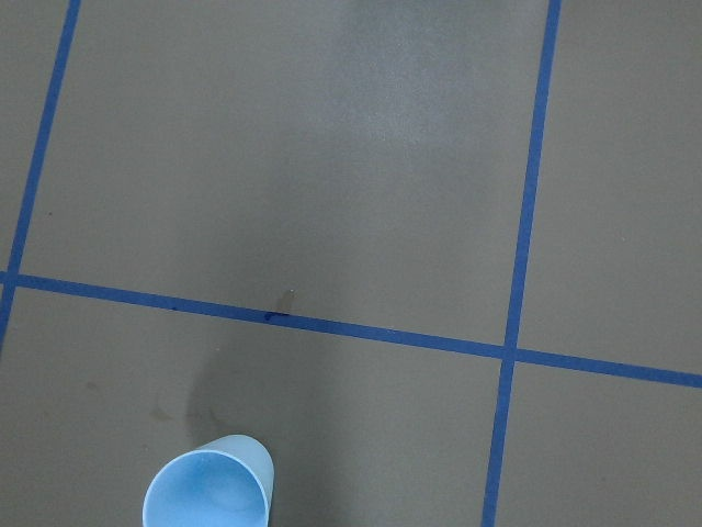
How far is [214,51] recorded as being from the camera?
41.6 centimetres

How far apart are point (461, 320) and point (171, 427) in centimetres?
24.0

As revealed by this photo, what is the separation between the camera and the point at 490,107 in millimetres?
409

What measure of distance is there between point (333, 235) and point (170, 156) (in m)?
0.147

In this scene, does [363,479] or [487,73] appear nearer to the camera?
[363,479]

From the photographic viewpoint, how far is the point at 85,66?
0.417 metres

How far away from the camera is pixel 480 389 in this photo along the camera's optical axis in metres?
0.390

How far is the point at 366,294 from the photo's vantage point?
39.8 cm

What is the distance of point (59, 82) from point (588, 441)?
51.0 cm

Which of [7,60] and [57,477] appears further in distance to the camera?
[7,60]

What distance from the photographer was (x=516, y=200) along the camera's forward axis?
40.2 centimetres

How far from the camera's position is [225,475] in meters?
0.384

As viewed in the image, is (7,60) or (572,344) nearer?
(572,344)

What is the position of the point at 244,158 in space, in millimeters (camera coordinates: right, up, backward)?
(-86, 83, -408)

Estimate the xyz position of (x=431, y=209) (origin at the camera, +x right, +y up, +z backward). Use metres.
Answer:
(0.064, 0.042, -0.402)

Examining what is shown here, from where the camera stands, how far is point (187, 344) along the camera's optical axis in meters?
0.397

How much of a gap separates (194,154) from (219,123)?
32mm

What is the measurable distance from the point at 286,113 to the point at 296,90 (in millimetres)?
21

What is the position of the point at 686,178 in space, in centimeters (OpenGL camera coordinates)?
(26.6, 6.6, -40.1)

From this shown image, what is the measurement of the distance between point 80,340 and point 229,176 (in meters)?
0.175

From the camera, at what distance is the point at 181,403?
1.290 feet
